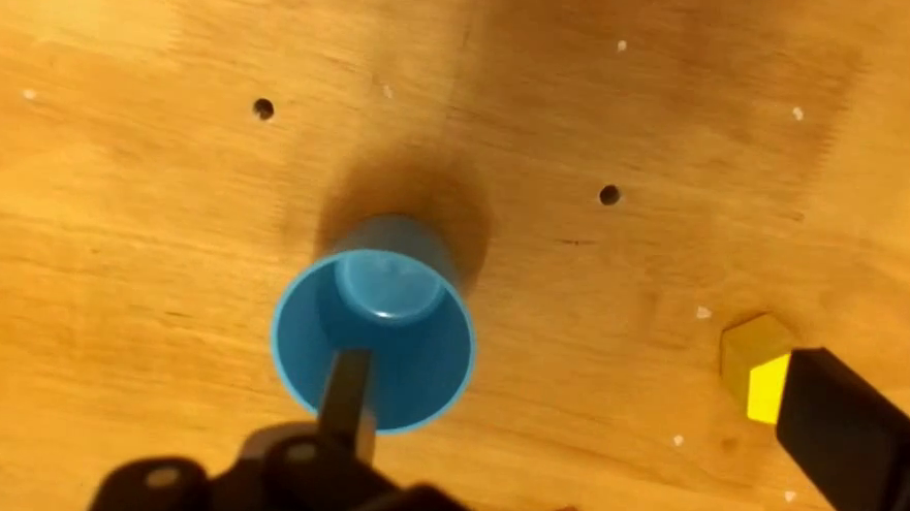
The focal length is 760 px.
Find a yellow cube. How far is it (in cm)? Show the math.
Pixel: (760, 340)
Endpoints: (742, 407), (764, 314)
Size in the image = √((764 - 742)² + (407 - 314)²) = 96 px
Real size ≈ 4.6 cm
Distance = focal length × real size / size in the image = 760 × 4.6 / 96 = 36.4 cm
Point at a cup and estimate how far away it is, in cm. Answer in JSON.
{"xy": [375, 300], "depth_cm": 37.4}
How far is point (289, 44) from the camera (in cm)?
32.9
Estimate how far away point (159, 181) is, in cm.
35.3
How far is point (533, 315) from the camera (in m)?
0.371
